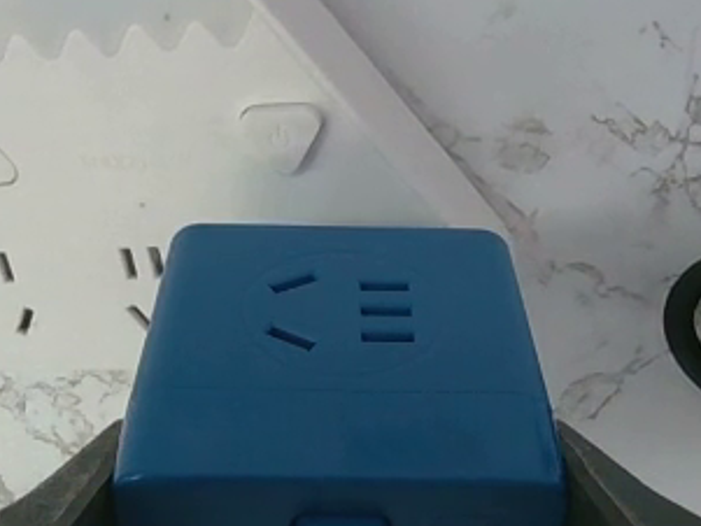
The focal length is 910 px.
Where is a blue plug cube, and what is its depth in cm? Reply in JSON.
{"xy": [338, 482], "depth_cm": 11.6}
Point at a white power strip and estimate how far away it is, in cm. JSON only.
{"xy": [152, 80], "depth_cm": 17.3}
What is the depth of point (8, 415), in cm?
25.6
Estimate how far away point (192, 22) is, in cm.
16.8
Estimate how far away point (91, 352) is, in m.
0.21
